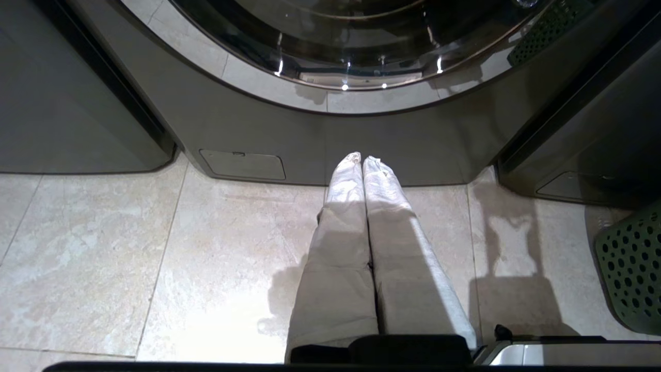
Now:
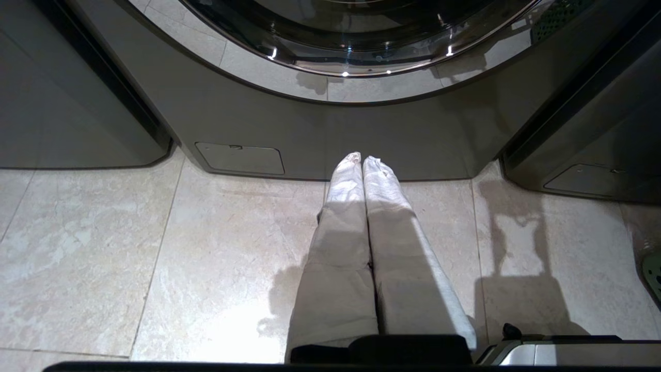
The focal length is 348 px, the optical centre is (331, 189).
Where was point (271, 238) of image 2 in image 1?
[273, 242]
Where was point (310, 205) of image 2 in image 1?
[310, 210]
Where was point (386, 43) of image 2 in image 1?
[382, 57]
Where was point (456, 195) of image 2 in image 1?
[452, 200]
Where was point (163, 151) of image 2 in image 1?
[168, 156]
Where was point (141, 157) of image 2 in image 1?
[145, 163]
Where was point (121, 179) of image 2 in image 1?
[126, 184]
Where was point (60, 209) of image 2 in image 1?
[67, 213]
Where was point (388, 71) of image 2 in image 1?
[384, 85]
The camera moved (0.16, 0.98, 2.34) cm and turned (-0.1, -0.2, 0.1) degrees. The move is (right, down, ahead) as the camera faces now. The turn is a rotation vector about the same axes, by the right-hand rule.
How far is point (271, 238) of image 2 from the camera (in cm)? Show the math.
Match in image 1: (273, 242)
Lens distortion: small
Corrected for the turn = (273, 242) rotated by (0.1, 0.2, -0.1) degrees = (274, 241)
Disparity in x = 274 - 271 = 3 px, too small to triangulate
Depth ≈ 73.6 cm
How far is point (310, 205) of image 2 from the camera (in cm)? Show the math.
Match in image 1: (310, 210)
Lens distortion: small
Corrected for the turn = (310, 210) rotated by (0.1, 0.2, -0.1) degrees = (311, 209)
Disparity in y = 209 - 205 = 4 px, too small to triangulate
Depth ≈ 76.6 cm
